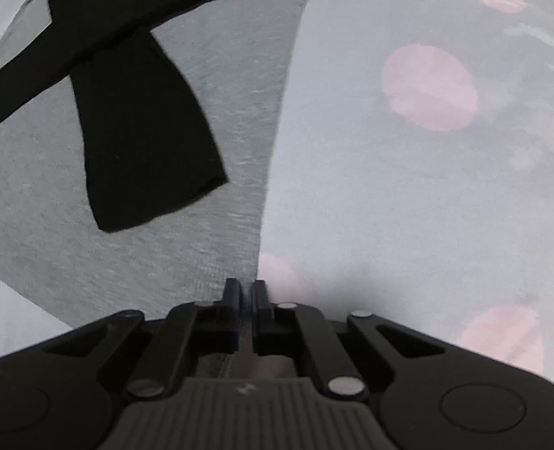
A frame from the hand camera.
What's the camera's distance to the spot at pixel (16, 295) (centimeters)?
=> 18.8
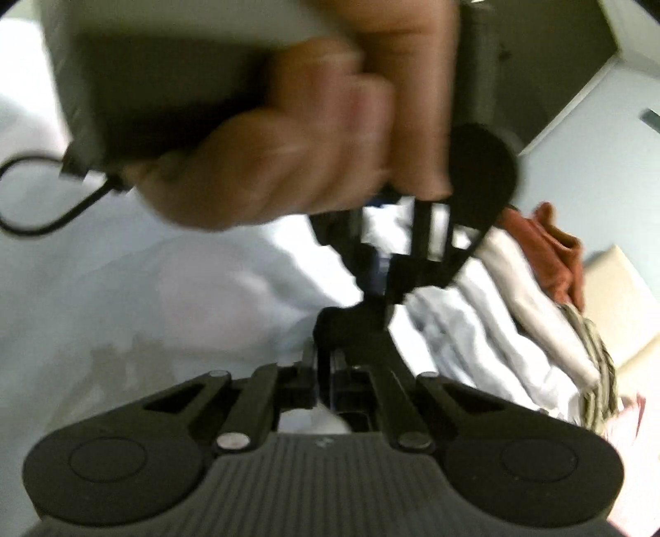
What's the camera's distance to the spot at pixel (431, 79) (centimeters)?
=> 6.7
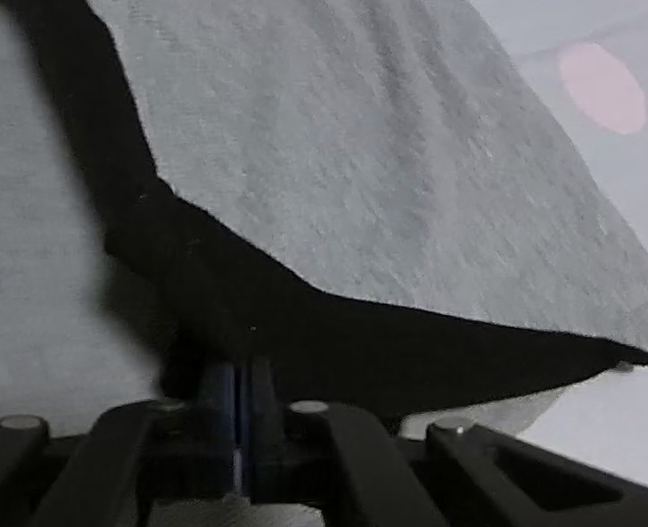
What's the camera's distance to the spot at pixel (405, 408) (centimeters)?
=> 21.4
